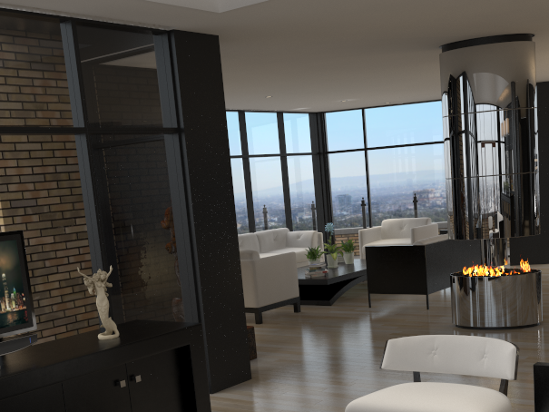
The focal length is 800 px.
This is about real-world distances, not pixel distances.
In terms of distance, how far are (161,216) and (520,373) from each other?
296 centimetres

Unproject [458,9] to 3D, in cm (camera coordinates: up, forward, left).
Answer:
(144, 620, -137)

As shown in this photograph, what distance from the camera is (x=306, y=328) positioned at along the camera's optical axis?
8.61 m

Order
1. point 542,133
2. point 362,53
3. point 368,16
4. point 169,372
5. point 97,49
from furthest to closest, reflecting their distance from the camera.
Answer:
point 542,133 > point 362,53 > point 368,16 > point 97,49 > point 169,372

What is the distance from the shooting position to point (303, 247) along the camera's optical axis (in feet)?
42.1

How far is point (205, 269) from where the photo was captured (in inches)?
244

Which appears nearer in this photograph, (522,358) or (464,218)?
(522,358)

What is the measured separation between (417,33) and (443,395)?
3960mm

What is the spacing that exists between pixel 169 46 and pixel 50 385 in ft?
9.36

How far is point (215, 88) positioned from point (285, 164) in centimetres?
733

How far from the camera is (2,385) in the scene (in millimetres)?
3993

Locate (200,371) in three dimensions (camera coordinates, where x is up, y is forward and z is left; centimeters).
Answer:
(-106, 510, 48)

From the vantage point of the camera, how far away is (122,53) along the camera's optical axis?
5832 millimetres

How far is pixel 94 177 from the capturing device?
18.0ft

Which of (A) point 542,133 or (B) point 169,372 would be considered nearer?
(B) point 169,372

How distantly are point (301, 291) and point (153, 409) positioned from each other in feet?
18.9

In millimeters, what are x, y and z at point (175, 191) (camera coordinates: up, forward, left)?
(98, 6143, 742)

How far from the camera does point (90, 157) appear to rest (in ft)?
17.9

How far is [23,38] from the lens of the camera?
5204 mm

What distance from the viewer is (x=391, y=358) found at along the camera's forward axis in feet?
14.4

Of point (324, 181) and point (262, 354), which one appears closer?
point (262, 354)

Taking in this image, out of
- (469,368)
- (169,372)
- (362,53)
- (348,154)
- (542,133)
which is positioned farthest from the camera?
(348,154)

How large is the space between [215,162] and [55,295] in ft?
5.71
